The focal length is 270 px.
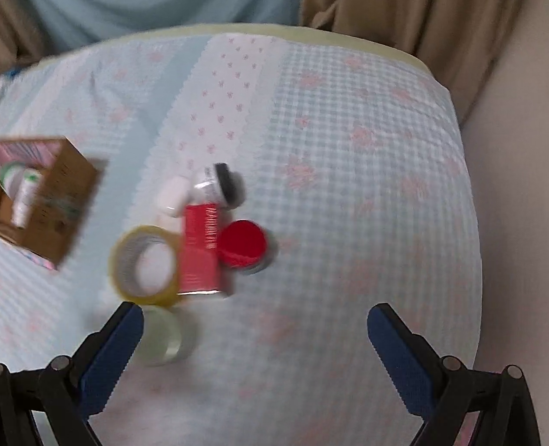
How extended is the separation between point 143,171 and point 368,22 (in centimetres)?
60.5

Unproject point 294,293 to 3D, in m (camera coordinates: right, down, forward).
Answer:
(0.023, 0.079, 0.290)

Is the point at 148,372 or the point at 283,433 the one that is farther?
the point at 148,372

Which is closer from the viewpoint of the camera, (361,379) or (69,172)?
(361,379)

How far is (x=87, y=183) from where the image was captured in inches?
13.67

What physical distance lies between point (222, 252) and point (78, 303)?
23.1cm

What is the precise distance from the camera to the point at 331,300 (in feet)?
0.935

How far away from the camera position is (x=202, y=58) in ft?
1.533

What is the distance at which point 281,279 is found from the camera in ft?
0.974

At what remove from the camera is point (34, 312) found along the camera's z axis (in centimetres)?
27.3

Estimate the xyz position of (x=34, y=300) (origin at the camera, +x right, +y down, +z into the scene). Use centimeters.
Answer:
(-37.7, 12.1, 28.1)

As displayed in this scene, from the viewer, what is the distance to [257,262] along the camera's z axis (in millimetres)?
279

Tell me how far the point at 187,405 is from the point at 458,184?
1.606 ft

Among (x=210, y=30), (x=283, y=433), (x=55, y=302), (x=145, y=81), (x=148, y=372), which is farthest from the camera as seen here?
(x=210, y=30)

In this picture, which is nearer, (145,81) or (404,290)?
(404,290)

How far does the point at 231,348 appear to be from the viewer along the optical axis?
10.56 inches

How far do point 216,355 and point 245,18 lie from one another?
3.091ft

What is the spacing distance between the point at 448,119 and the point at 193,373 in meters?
0.593

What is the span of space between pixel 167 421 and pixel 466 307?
398mm

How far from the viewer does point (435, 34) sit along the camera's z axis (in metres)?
0.454

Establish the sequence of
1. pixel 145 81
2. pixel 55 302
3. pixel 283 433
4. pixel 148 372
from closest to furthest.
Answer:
pixel 283 433, pixel 148 372, pixel 55 302, pixel 145 81

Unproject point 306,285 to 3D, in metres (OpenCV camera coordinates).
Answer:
(0.037, 0.070, 0.293)

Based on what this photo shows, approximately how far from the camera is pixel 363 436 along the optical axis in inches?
8.54
